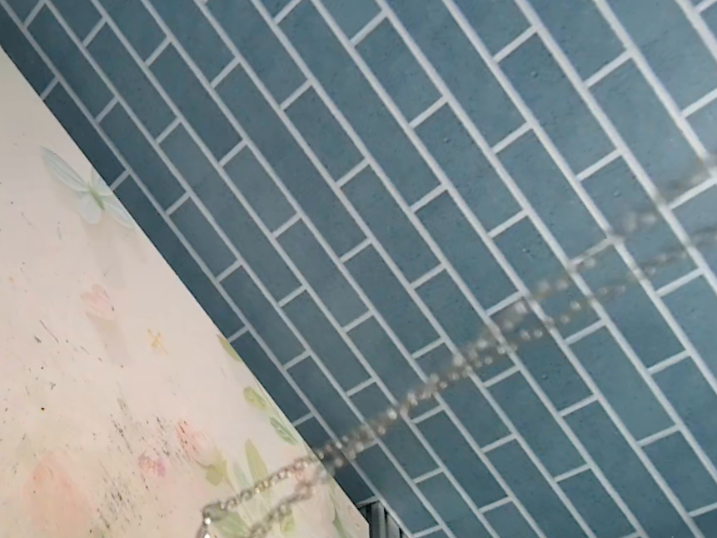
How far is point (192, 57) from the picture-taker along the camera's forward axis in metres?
0.55

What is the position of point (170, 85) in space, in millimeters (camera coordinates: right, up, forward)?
(-194, 179, 557)

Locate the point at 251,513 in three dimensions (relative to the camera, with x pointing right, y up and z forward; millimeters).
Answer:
(-85, -183, 440)

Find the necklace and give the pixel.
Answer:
(261, 489)

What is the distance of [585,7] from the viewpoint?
1.846ft

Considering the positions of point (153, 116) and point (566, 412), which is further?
point (566, 412)

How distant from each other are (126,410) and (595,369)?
0.48m

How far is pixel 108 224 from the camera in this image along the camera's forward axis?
0.48m

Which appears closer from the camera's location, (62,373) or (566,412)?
(62,373)

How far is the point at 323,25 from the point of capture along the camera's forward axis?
0.55 metres

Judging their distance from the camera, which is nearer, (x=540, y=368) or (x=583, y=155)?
(x=583, y=155)

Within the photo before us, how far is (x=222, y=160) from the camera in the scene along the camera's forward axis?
583 millimetres

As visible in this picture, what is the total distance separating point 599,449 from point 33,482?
1.929 ft

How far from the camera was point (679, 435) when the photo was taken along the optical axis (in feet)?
2.23

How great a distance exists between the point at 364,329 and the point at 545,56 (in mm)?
285

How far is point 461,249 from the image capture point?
620 millimetres

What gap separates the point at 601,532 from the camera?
71.7 centimetres

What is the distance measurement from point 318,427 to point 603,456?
0.29m
